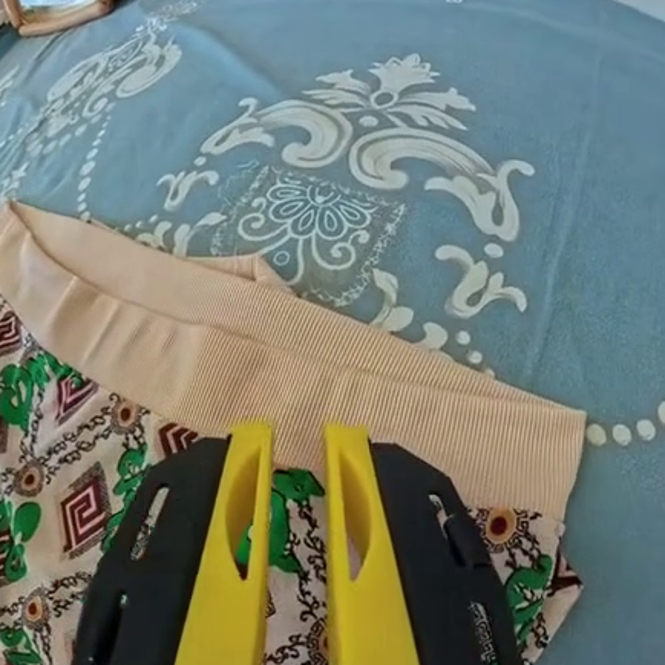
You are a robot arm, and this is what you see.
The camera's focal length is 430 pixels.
At what distance from the camera does pixel (x=290, y=461) appear?
A) 21.3 cm
B) 44.5 cm
A

Pixel (x=140, y=403) or pixel (x=526, y=445): which one is farther away from the camera?
A) pixel (x=140, y=403)
B) pixel (x=526, y=445)
A

depth of pixel (x=288, y=661)
A) 8.0 cm
B) 16.7 cm
C) 73.2 cm
D) 34.9 cm
B

